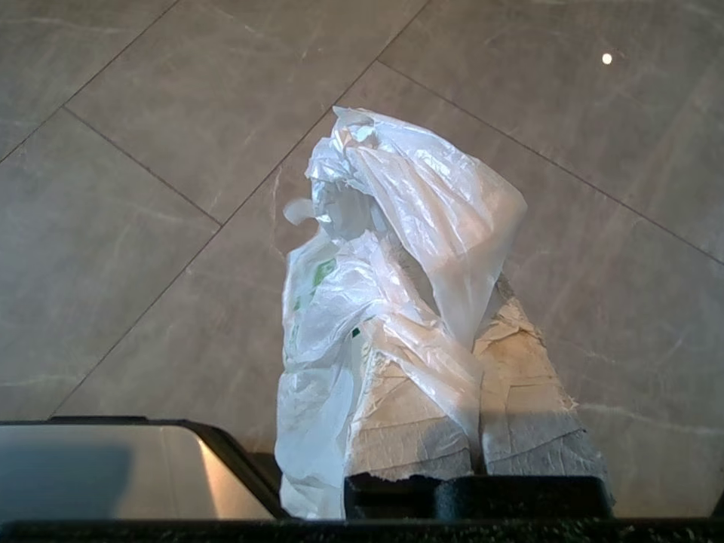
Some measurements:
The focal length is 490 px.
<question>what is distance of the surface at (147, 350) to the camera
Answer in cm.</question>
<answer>75.4 centimeters</answer>
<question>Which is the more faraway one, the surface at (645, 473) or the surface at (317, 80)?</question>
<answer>the surface at (317, 80)</answer>
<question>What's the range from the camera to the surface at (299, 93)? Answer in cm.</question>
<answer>88.1 centimeters</answer>
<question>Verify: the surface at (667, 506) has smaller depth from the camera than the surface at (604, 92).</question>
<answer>yes</answer>
